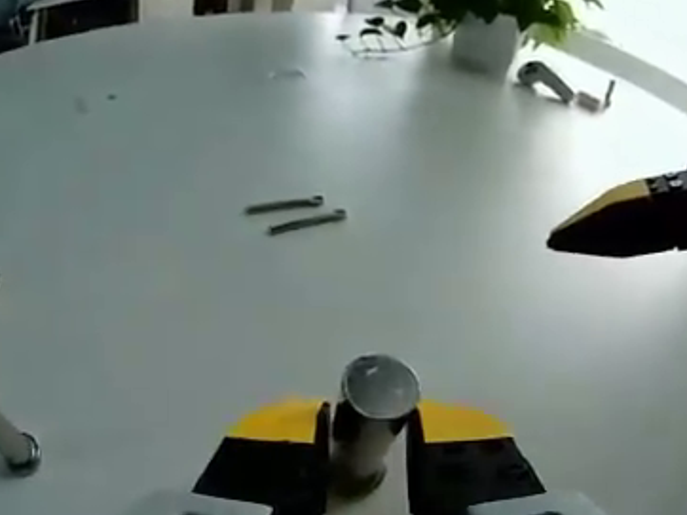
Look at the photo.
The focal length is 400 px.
The range from the camera to the short silver metal pin at (x=378, y=398) is 10 cm.
The spot at pixel (x=105, y=474) sits 12 cm from the camera.
The distance from the spot at pixel (x=204, y=322) to the spot at pixel (x=105, y=474) is 9 cm.
The distance between the lens and the spot at pixel (x=211, y=422) is 15 cm.
